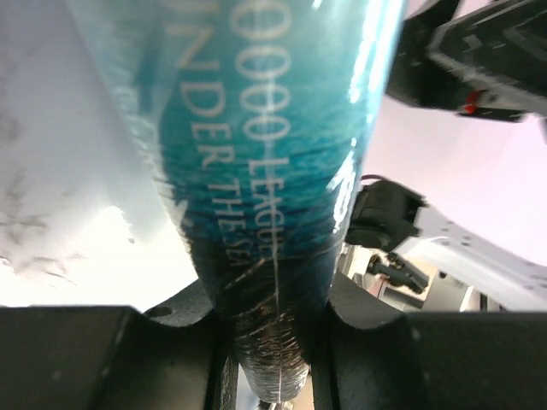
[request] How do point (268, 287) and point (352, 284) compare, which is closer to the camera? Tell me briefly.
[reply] Point (268, 287), I think.
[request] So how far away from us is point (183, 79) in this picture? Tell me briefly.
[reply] About 4.3 centimeters.
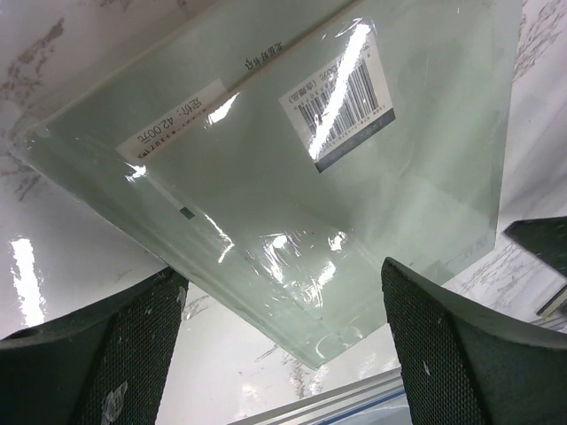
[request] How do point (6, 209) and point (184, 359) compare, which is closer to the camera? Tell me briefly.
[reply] Point (6, 209), I think.
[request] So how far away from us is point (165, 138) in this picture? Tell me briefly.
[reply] About 9.3 centimeters.
